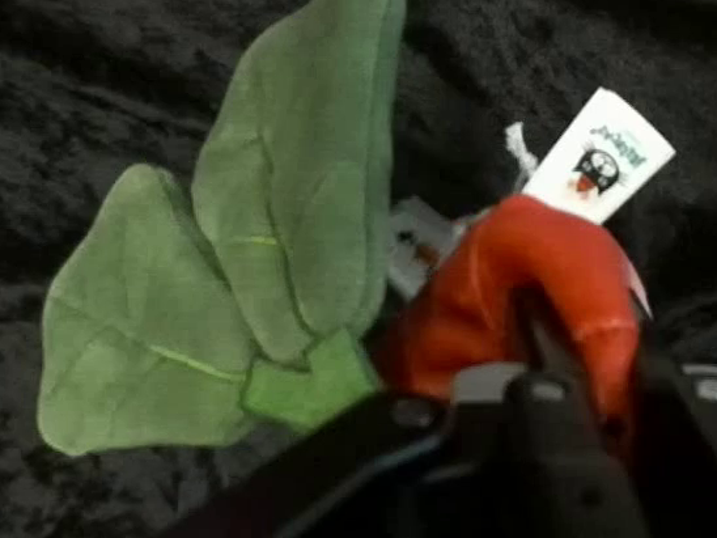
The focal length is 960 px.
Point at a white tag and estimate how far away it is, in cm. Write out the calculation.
Location: (610, 153)
Edges: (562, 136), (631, 194)
Size in the image = sqrt((631 - 562)**2 + (194 - 136)**2) = 90 px
Physical size ~ 2.7 cm
Distance from the camera = focal length * physical size / size in the image = 960 * 2.7 / 90 = 28.8 cm
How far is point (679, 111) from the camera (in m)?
0.276
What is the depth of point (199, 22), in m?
0.287
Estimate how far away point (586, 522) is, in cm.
9.4
